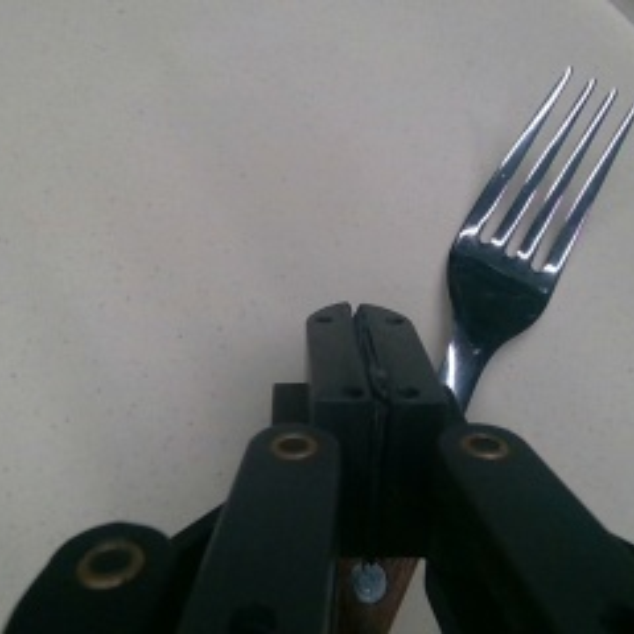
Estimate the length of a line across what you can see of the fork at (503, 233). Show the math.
True span ≈ 2.4 cm
Edge pixels: (467, 215), (564, 263)
Apparent span = √((564 − 467)² + (263 − 215)²) = 108 px
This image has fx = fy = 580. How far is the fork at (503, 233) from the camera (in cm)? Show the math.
Depth = focal length × true span ÷ apparent span = 580 × 2.4 ÷ 108 = 12.9 cm
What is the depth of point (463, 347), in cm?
12.0
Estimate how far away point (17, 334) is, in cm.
11.0
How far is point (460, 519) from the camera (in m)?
0.063
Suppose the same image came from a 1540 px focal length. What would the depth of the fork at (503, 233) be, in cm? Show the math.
Depth = focal length × true span ÷ apparent span = 1540 × 2.4 ÷ 108 = 34.2 cm
